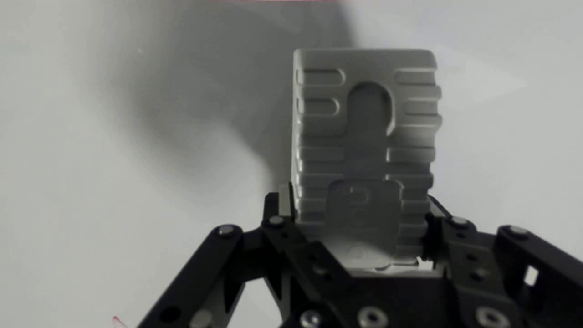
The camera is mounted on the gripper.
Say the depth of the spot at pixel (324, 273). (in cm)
The spot at pixel (324, 273) sits 9.1 cm from the camera.

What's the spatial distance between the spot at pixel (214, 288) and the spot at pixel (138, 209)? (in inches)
The segment joining the spot at pixel (214, 288) and the spot at pixel (138, 209) has a length of 4.9 in.

